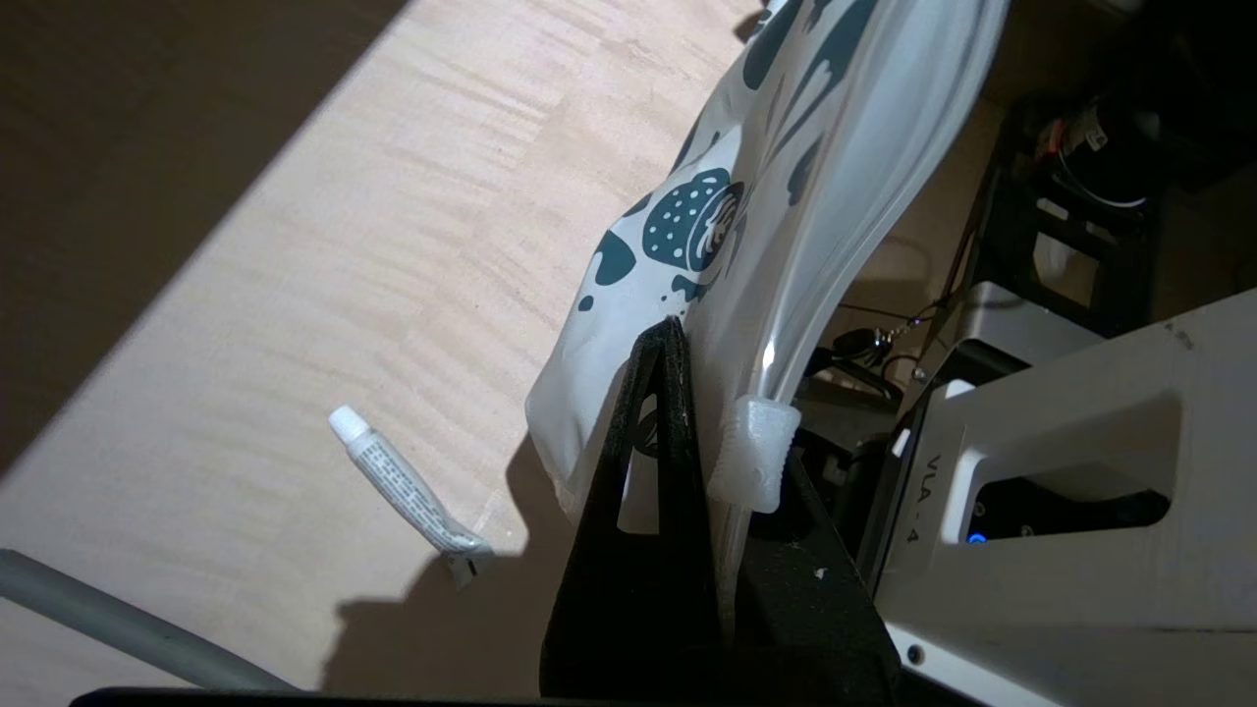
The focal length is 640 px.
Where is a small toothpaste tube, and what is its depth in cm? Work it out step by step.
Position in the image: (409, 491)
Endpoints: (337, 408), (473, 563)
Size in pixels = sqrt((473 - 337)^2 + (563 - 408)^2) = 206 px
True size: about 7.0 cm
Distance from the camera = focal length * true size / size in pixels = 640 * 7.0 / 206 = 21.7 cm
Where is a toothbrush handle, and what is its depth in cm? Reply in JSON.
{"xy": [97, 620], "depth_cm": 19.0}
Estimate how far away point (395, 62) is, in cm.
26.9
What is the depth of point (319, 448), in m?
0.219
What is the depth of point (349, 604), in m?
0.207
